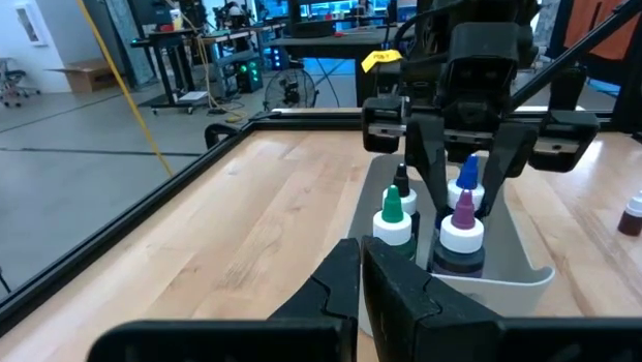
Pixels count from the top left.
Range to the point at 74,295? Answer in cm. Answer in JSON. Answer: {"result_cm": 33.9}
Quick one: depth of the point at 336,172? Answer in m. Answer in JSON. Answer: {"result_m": 0.544}
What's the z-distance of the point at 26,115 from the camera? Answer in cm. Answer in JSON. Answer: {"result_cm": 445.4}
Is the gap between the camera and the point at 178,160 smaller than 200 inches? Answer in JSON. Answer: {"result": true}
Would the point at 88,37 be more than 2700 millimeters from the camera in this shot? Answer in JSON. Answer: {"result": true}
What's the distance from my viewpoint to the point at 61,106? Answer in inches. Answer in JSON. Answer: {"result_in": 188.0}
